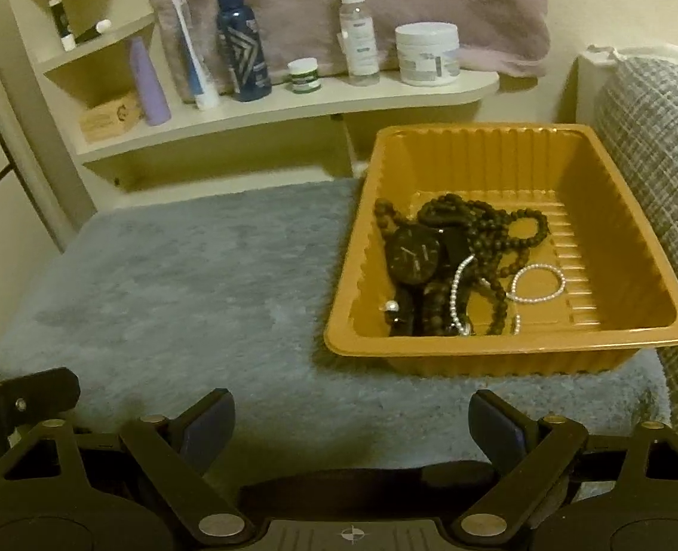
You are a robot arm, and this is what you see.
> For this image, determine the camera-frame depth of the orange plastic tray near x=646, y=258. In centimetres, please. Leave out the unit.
22.7
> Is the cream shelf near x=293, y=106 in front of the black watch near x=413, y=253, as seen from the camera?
no
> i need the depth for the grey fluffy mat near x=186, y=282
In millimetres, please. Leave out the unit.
381
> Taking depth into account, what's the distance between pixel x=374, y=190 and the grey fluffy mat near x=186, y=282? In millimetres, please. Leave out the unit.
184
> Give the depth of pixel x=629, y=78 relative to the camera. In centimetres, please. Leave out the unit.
30.1
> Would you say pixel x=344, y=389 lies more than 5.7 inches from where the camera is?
yes
